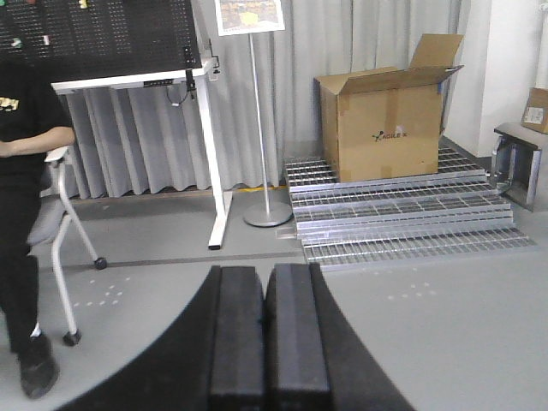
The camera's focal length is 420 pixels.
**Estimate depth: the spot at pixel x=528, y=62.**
7.8 ft

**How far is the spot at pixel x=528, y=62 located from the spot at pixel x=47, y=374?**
8.9 ft

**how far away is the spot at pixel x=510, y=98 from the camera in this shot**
8.1 ft

